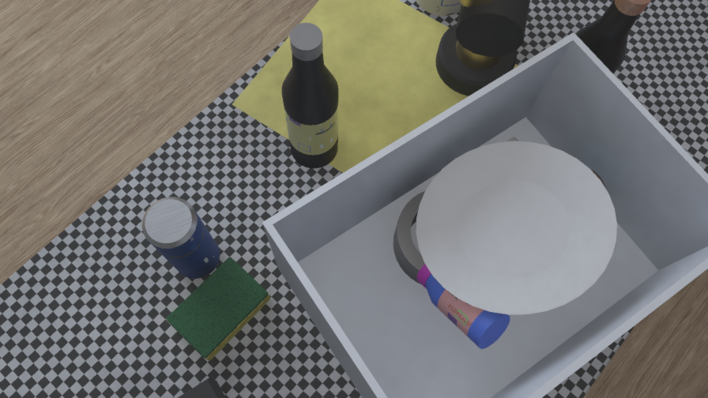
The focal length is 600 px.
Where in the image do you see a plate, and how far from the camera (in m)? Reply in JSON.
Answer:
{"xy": [516, 227], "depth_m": 0.615}

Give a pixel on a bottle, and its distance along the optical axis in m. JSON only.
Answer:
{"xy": [310, 100], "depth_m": 0.611}

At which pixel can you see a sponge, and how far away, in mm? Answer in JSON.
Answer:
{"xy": [218, 309], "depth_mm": 659}

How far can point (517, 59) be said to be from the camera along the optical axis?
2.694 ft

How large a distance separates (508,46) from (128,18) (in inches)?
47.99

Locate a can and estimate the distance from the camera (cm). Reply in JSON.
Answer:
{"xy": [181, 237], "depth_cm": 58.0}

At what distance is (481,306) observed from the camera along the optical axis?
0.571 meters

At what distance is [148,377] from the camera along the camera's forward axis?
2.169 feet

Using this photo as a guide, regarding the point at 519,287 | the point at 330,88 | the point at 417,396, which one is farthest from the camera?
the point at 417,396

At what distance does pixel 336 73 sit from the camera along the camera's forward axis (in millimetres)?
805

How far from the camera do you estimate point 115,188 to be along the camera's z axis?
0.738m

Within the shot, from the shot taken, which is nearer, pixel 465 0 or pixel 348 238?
pixel 465 0

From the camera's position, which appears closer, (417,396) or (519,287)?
(519,287)

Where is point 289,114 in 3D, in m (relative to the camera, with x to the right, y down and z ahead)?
(-0.069, -0.090, 0.645)

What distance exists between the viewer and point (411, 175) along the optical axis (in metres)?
0.691

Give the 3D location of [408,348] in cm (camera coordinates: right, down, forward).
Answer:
(6.2, 16.8, 67.7)

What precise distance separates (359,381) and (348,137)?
321 mm

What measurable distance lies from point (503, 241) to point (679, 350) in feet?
3.133

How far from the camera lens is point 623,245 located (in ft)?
2.386

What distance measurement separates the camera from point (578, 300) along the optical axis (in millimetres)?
702

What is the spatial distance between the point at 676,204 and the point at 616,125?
0.335 feet
